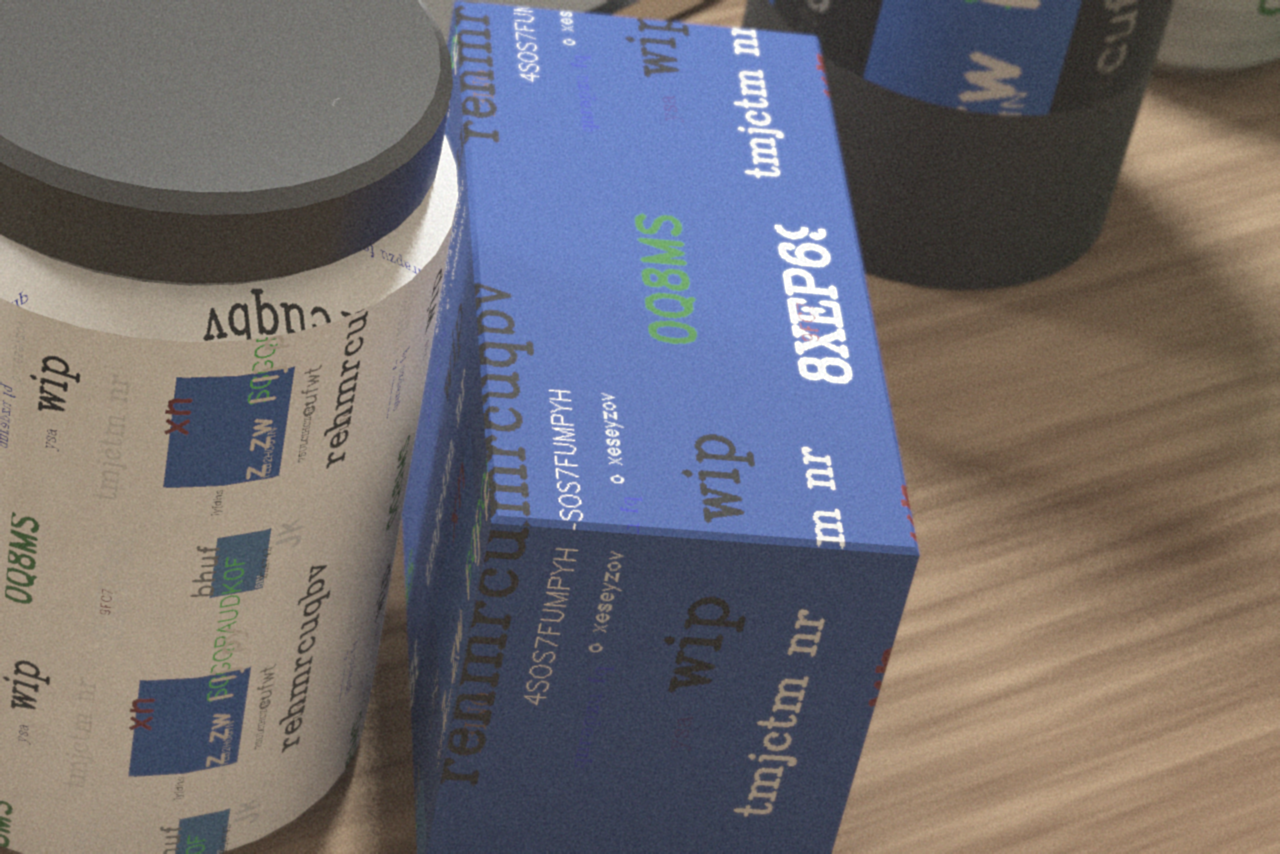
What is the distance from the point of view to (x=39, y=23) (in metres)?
0.49

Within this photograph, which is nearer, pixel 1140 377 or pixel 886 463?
pixel 886 463

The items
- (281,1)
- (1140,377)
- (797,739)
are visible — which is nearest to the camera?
(281,1)

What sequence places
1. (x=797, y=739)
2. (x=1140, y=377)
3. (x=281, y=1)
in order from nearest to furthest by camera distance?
1. (x=281, y=1)
2. (x=797, y=739)
3. (x=1140, y=377)

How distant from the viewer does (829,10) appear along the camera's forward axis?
0.66 m

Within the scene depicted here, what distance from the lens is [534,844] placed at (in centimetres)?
54.9

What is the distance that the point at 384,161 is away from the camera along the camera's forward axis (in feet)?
1.58

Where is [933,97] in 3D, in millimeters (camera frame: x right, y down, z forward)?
(52, -58, 663)

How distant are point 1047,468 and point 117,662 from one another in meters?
0.20

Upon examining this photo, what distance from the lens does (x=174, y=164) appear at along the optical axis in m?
0.47

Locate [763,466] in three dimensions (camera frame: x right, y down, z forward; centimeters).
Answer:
(1.7, 0.5, 52.4)

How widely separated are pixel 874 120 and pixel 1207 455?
0.08 meters

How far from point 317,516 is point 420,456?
8.7 cm

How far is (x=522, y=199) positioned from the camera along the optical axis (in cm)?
56.2

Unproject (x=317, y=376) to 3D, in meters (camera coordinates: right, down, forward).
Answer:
(-0.042, -0.007, 0.491)

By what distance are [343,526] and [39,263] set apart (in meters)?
0.06

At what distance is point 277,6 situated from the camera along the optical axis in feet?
1.65

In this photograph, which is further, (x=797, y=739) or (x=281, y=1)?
(x=797, y=739)

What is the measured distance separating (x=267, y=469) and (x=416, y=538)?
97 mm

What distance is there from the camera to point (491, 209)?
0.56 m

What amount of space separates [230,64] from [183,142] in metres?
0.02

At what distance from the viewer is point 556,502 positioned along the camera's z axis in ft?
1.68
